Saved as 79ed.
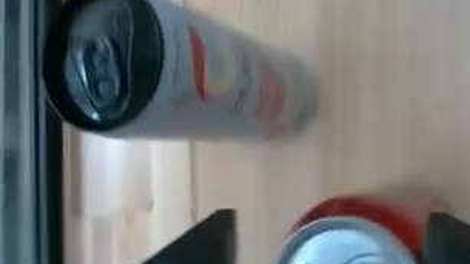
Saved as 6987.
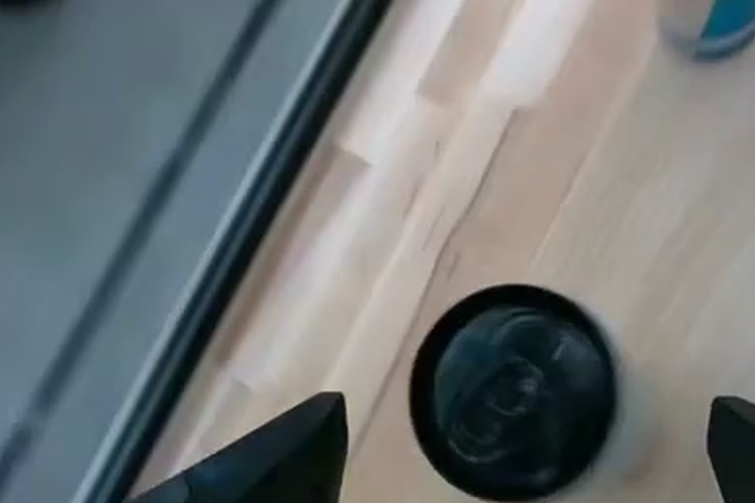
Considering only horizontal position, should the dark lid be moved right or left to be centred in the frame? Left
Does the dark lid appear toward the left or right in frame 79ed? Left
